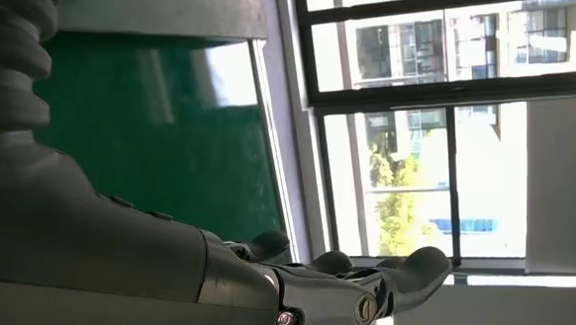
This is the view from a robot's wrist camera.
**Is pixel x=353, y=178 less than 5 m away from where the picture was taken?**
yes

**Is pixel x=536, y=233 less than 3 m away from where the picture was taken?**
yes

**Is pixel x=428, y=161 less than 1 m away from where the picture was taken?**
no

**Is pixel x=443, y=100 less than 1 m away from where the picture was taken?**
no

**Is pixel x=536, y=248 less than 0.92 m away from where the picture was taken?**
no

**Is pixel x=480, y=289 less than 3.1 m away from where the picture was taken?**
yes

